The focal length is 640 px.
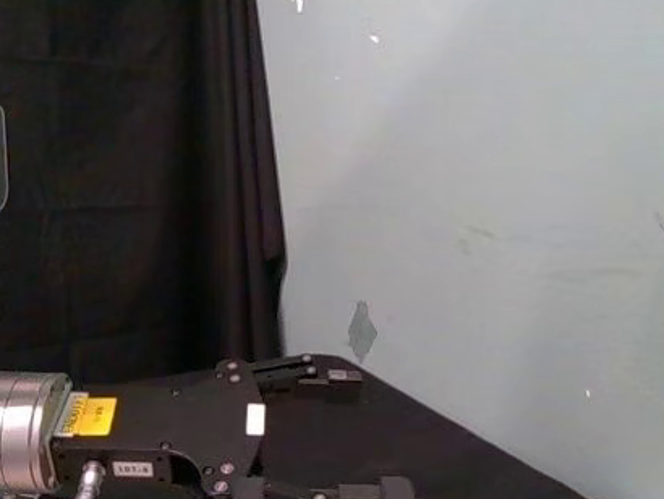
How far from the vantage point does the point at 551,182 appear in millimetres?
482

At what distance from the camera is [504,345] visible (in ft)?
1.761

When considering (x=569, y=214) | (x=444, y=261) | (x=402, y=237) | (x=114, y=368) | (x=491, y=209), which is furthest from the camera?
(x=114, y=368)

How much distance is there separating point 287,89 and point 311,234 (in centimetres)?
20.1

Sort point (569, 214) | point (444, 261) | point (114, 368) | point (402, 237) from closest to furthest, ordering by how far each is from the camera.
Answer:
point (569, 214)
point (444, 261)
point (402, 237)
point (114, 368)

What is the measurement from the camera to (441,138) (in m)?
0.592

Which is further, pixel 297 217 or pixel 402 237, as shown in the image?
pixel 297 217

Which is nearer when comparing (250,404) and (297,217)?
(250,404)

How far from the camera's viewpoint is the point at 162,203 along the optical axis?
0.901 m

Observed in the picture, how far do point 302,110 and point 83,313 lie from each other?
40.3 centimetres

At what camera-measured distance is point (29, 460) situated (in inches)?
10.58

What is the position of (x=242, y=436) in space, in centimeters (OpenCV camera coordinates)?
(-4.1, 8.5, 28.2)

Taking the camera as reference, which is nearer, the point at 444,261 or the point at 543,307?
the point at 543,307

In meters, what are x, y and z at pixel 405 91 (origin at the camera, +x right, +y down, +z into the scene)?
(0.070, -0.152, 0.635)

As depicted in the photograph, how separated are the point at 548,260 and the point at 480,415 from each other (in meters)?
0.162

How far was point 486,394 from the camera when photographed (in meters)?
0.558

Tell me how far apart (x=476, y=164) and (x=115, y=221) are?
0.524 metres

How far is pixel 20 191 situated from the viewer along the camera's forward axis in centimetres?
79.6

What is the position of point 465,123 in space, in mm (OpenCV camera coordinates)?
(113, -106, 562)

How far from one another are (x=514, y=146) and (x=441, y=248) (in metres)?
0.127

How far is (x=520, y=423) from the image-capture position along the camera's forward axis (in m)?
0.522

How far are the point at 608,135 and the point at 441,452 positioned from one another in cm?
28.0

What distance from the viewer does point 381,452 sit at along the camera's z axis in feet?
1.761
